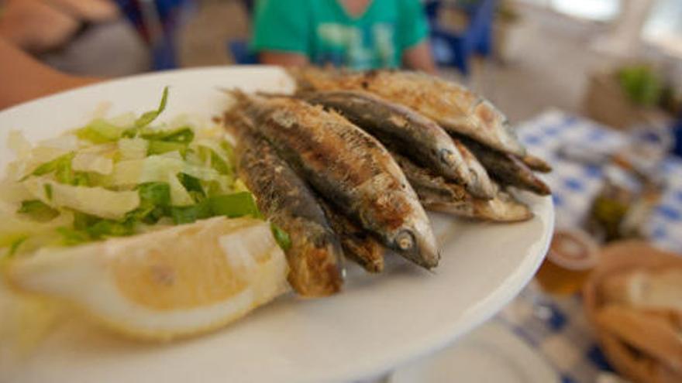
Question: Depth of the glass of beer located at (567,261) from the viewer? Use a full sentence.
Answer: Relative to the camera, the glass of beer located at (567,261) sits at a depth of 57 centimeters.

